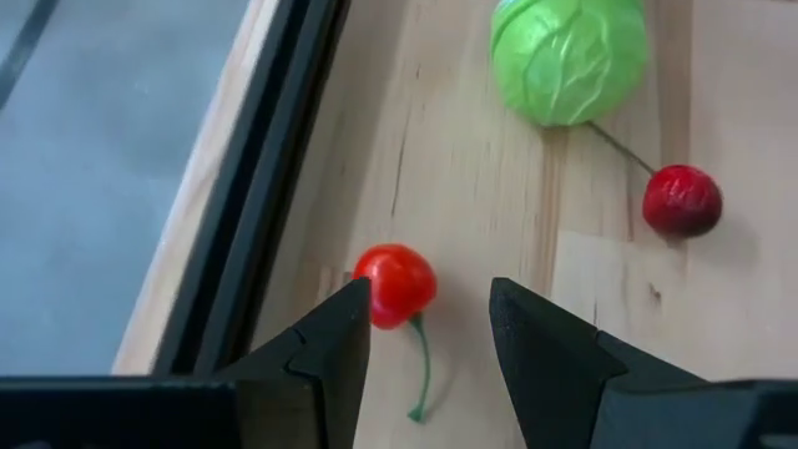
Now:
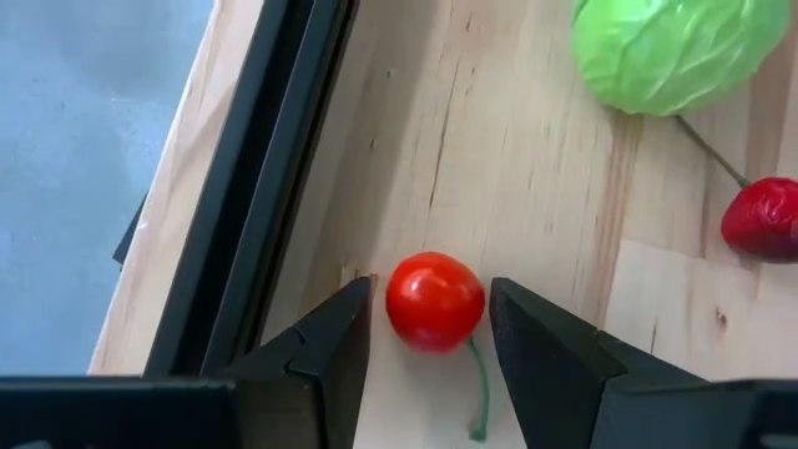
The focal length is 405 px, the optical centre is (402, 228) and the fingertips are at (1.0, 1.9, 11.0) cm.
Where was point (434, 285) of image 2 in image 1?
[391, 267]
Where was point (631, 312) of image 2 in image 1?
[572, 294]
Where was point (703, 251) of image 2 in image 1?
[632, 235]
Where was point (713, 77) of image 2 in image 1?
[595, 88]
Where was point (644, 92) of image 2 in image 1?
[547, 106]
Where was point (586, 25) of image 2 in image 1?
[499, 59]
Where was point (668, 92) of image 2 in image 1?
[565, 104]
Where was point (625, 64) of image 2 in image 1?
[527, 85]
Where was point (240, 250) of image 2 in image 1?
[231, 253]
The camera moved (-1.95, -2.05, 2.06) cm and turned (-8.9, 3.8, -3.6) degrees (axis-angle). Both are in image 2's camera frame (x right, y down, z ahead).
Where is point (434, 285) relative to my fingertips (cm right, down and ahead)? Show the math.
In image 1: (391, 267)
Lens distortion: small
With the camera's turn undone = (391, 267) rotated by (8.9, -3.8, 3.6) degrees = (364, 202)
Shift in y = 202 − 285 = -83 px
Pixels from centre = 202 − 228 = -26 px
Depth = (focal length × move down − pixels from centre × move ahead) / shift = (405 × (-2.05) − (-26) × 2.06) / (-83) = (-830.25 − (-53.56)) / (-83) = -776.69 / (-83) = 9.4 cm
Right of the camera = (x − centre x) × depth / focal length = (434 − 402) × 9.4 / 405 = 0.7 cm
Down from the camera = (y − centre y) × depth / focal length = (285 − 228) × 9.4 / 405 = 1.3 cm
Offset = (right, down, depth) − fingertips = (0.7, 1.3, 9.4) − (1.0, 1.9, 11.0) = (-0.3, -0.6, -1.6) cm
Would the fingertips close on that exact spot? maybe
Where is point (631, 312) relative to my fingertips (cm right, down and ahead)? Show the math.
In image 1: (572, 294)
Lens distortion: small
With the camera's turn undone = (572, 294) rotated by (8.9, -3.8, 3.6) degrees = (537, 239)
Shift in x = 537 − 631 = -94 px
Pixels from centre = 537 − 402 = 135 px
Depth = (focal length × move right − pixels from centre × move ahead) / shift = (405 × (-1.95) − 135 × 2.06) / (-94) = (-789.75 − 278.1) / (-94) = -1067.85 / (-94) = 11.4 cm
Right of the camera = (x − centre x) × depth / focal length = (631 − 402) × 11.4 / 405 = 6.4 cm
Down from the camera = (y − centre y) × depth / focal length = (312 − 228) × 11.4 / 405 = 2.4 cm
Offset = (right, down, depth) − fingertips = (6.4, 2.4, 11.4) − (1.0, 1.9, 11.0) = (5.4, 0.5, 0.4) cm
Would the fingertips close on that exact spot? no
